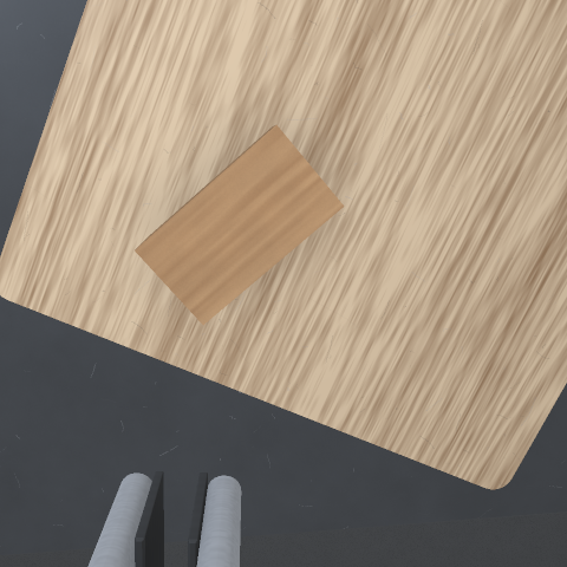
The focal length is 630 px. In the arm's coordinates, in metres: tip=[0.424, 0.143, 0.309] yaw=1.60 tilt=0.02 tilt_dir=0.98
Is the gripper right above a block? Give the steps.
Block: at (239, 225)
Where the gripper would land: (225, 251)
Error right in the picture ≈ 0.006 m
Error up in the picture ≈ 0.014 m
Picture right, in the arm's axes = (cos(yaw), sin(yaw)) = (cos(1.60), sin(1.60)) = (-0.029, 1.000)
Picture up, in the arm's axes = (-sin(yaw), cos(yaw)) = (-1.000, -0.029)
Move = error right × picture right + error up × picture up = 0.006 × (-0.029, 1.000) + 0.014 × (-1.000, -0.029) = (-0.014, 0.006) m
Target = tip + move = (0.424, 0.143) + (-0.014, 0.006) = (0.410, 0.149) m
Distance to move = √((-0.014)² + 0.006²) = 0.015 m
Lined up (within 0.02 m)? 0.015 < 0.02, so yes
